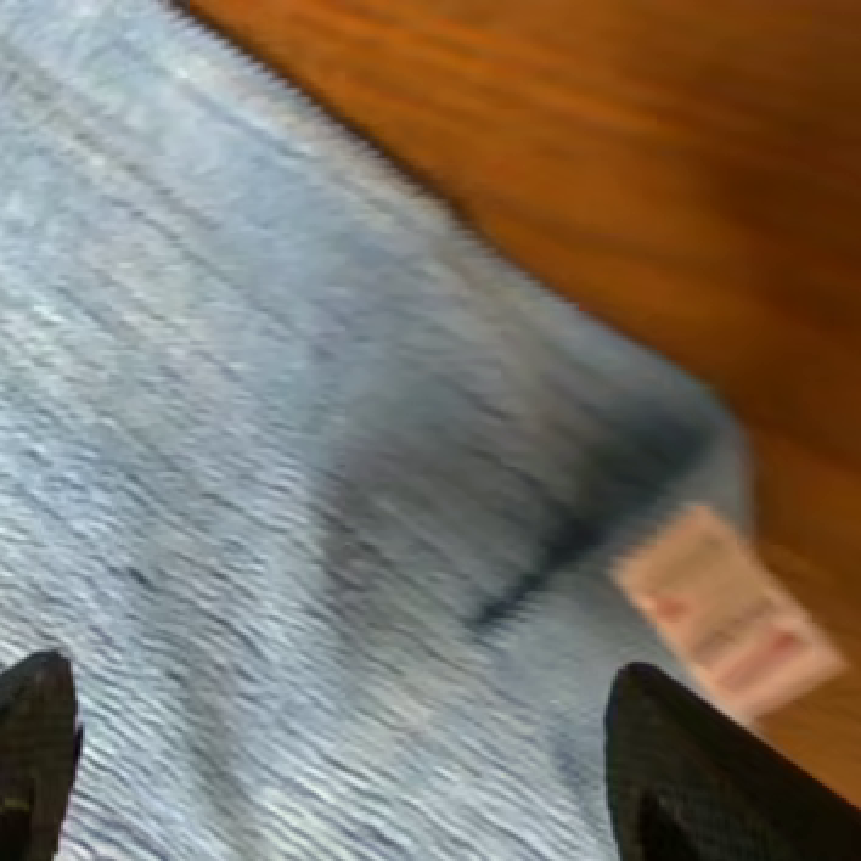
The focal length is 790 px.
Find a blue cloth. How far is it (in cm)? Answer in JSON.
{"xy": [57, 368], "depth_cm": 16.8}
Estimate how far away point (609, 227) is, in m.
0.167
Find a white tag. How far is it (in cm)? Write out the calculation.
Position in the image: (760, 655)
Edge pixels: (659, 536), (795, 698)
Span in the image = sqrt((795 - 659)^2 + (698 - 536)^2) = 212 px
Actual span: about 4.3 cm
Distance from the camera = focal length * actual span / span in the image = 790 * 4.3 / 212 = 16.0 cm
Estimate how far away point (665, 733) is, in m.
0.080
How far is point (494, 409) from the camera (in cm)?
16.5
